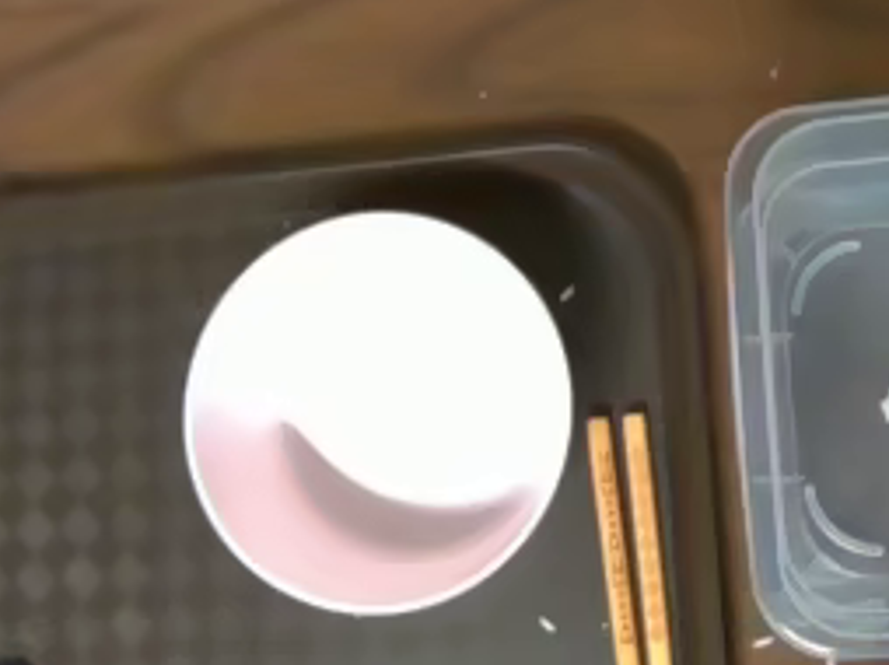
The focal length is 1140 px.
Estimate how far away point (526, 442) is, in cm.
36.7
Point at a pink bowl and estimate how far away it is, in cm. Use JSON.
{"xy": [379, 407], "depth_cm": 38.0}
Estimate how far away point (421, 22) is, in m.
0.41
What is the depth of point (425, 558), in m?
0.36
